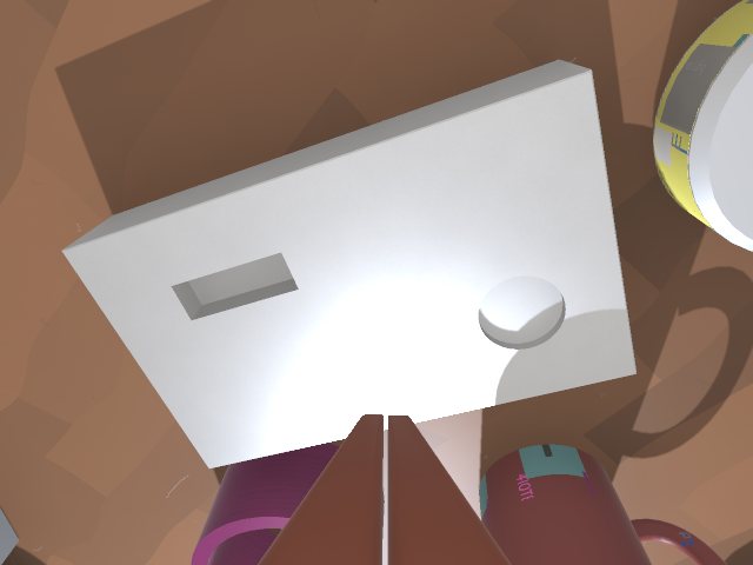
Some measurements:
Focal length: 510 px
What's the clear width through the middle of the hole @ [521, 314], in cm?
3.1
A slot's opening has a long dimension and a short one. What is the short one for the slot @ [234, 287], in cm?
1.5
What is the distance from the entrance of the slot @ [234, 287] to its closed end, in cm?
1.1
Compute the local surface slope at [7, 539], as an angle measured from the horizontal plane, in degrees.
90
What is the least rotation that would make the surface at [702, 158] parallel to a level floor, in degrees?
44
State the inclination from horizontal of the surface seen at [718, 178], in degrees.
0
